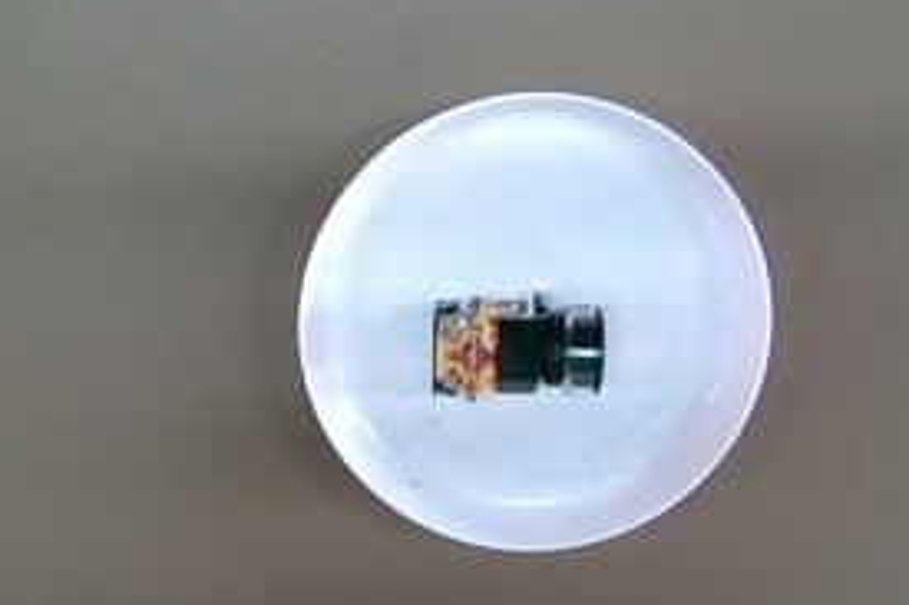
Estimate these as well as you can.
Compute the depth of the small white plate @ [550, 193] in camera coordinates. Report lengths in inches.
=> 19.7 in
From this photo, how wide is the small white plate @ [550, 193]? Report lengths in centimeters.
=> 18.4 cm
